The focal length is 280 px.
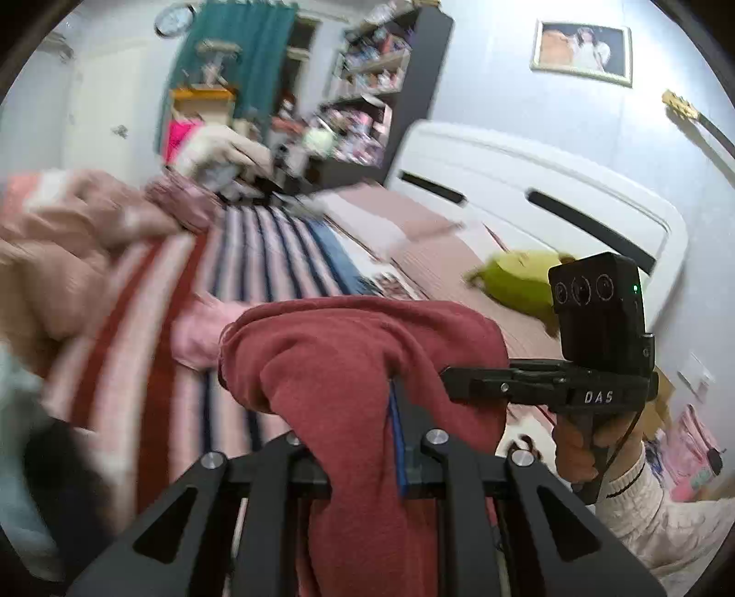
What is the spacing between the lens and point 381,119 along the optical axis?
173.6 centimetres

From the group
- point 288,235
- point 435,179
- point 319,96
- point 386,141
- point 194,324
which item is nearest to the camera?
point 194,324

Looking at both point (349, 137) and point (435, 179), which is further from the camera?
point (349, 137)

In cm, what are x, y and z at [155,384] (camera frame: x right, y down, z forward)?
(-35.3, 12.5, 36.0)

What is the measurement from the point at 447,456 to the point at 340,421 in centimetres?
3.5

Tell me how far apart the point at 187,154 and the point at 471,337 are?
1853mm

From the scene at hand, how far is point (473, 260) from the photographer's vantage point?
0.855 metres

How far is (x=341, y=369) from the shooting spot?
3.88 inches

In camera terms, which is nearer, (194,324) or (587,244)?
(194,324)

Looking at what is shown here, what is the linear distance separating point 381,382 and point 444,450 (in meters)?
0.035

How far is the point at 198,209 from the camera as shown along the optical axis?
83.6cm

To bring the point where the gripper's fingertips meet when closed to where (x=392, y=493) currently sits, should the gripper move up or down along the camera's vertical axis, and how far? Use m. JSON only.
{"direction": "down", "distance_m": 0.021}

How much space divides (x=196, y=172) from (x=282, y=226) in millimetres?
874

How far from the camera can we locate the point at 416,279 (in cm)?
84.0

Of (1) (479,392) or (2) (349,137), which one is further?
(2) (349,137)

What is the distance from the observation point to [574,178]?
672mm

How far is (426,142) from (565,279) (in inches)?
56.83

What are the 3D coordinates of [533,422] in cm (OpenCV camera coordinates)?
(34.3, 23.2, 47.0)

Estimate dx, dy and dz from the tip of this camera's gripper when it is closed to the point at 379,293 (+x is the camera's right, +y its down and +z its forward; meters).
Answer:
(0.038, -0.080, 0.665)

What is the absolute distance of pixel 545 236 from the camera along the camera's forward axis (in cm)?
79.8

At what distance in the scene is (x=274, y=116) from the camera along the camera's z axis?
2305 mm

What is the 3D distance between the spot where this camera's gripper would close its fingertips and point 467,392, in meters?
0.055

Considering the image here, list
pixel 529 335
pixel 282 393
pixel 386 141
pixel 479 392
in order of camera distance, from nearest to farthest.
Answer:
pixel 282 393 → pixel 479 392 → pixel 529 335 → pixel 386 141

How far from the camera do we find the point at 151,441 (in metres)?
0.278

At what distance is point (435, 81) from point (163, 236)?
1704mm

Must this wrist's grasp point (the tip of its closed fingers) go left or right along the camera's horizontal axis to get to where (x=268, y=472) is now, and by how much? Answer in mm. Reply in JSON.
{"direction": "left", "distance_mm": 26}

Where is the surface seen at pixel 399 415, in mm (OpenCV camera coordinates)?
(12, 37, 92)
